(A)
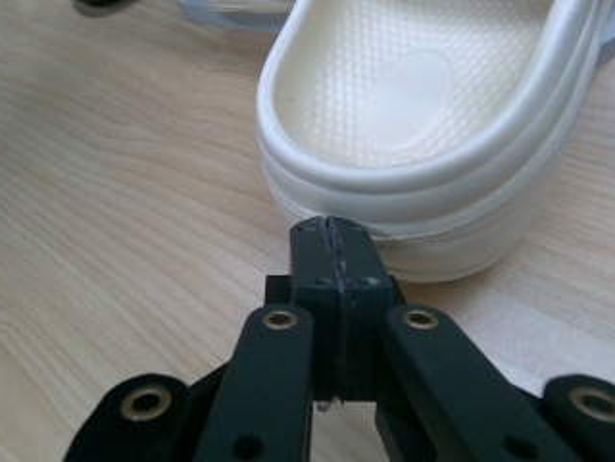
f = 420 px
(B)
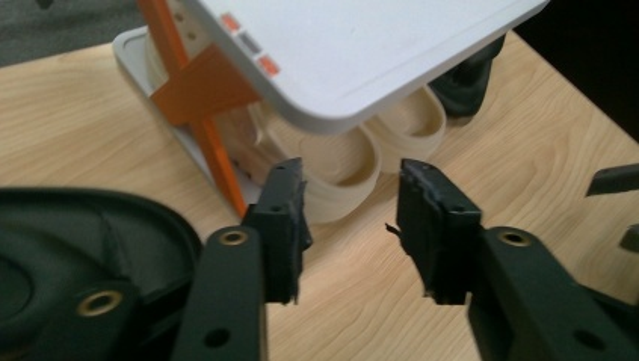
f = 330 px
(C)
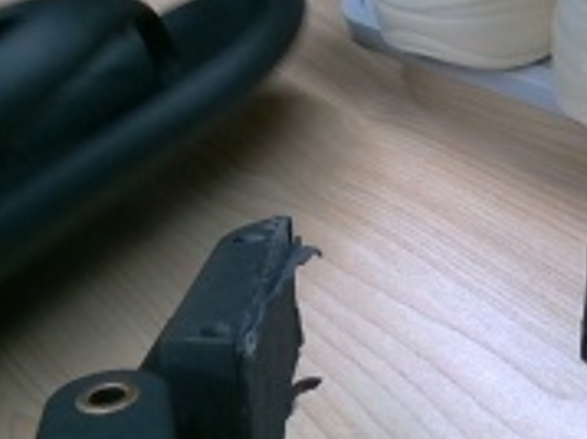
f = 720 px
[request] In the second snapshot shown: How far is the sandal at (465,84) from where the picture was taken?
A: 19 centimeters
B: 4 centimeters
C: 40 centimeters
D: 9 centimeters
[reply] C
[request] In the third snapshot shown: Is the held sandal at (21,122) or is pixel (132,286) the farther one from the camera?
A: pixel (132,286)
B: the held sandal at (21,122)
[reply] A
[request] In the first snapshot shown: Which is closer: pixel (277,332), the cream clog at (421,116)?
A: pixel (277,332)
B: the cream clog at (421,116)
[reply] A
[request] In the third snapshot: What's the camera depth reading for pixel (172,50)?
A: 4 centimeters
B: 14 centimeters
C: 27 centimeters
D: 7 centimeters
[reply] C
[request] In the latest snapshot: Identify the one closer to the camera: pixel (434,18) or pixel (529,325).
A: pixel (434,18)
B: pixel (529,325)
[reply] B
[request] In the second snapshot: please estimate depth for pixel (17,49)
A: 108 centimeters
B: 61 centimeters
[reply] A
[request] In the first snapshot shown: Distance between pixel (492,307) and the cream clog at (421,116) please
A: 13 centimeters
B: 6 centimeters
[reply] B
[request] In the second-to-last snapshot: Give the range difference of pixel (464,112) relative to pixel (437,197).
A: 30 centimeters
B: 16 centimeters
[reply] A
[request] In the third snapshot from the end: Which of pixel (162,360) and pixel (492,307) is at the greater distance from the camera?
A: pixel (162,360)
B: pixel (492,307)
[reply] A
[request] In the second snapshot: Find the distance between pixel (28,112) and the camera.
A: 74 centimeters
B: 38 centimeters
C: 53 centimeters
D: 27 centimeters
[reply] D
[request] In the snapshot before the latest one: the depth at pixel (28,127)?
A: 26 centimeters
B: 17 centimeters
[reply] A
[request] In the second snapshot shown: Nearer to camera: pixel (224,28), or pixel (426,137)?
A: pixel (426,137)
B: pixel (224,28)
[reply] B
